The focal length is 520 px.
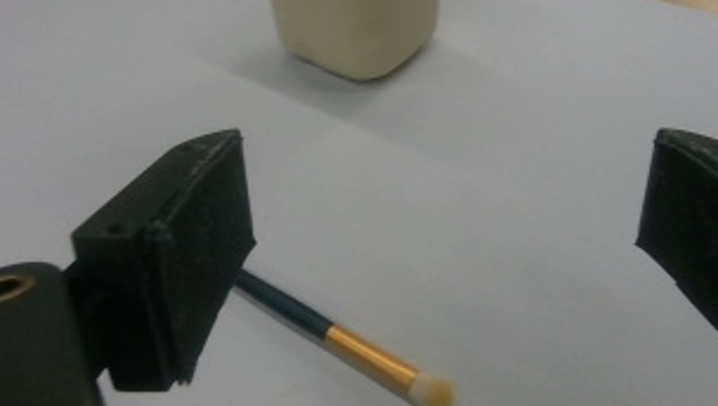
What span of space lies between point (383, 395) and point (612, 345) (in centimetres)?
8.4

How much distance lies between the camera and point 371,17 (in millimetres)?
264

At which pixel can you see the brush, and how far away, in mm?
(346,345), 186 mm

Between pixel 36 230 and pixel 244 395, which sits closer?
pixel 244 395

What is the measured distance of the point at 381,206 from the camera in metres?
0.23

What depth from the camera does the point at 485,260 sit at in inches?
8.30

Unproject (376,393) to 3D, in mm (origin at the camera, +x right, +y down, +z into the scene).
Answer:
(7, 65, 179)

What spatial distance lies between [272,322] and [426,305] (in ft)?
0.19

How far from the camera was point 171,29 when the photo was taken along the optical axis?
1.159 feet

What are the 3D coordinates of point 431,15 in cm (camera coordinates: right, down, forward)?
(4.3, -11.3, 29.9)

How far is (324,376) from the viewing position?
18.5 cm

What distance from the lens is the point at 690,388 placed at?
0.17 m

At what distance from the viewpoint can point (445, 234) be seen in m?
0.22

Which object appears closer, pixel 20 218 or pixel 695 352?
pixel 695 352

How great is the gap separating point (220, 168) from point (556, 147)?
0.673ft

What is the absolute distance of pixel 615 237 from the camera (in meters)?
0.21

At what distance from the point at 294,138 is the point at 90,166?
0.327 feet

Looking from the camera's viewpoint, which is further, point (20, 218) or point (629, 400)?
point (20, 218)
